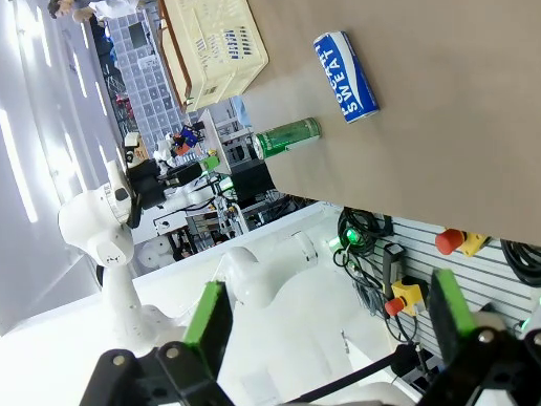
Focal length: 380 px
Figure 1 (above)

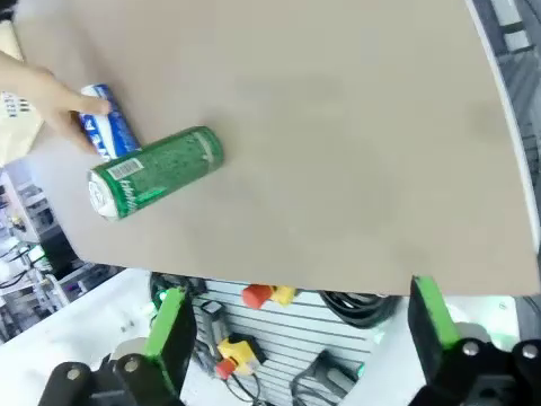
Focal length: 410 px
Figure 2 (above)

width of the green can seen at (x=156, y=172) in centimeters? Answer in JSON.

{"result_cm": 4.7}

